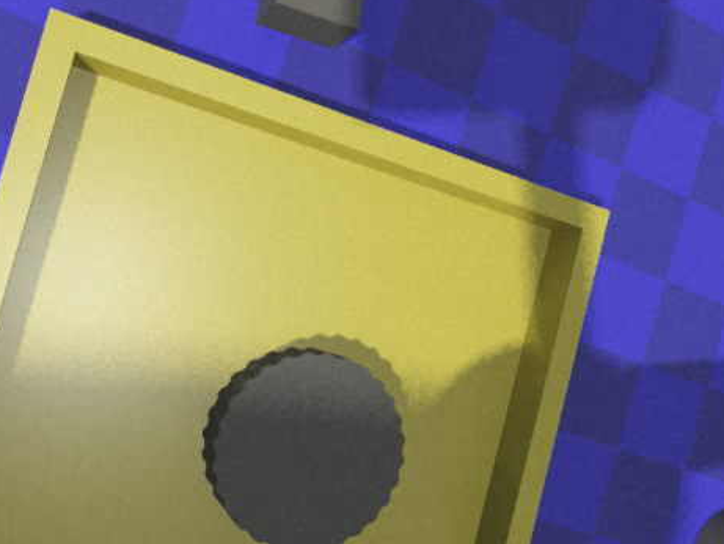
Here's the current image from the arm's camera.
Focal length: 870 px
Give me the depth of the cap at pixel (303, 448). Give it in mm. approximately 208 mm
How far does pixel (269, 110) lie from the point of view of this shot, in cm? approximately 20.3 cm
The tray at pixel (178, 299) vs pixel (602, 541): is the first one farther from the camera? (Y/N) N
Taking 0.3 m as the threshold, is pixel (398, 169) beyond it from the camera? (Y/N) N
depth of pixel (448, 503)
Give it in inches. approximately 9.4 in
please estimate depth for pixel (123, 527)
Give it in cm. approximately 20.7 cm
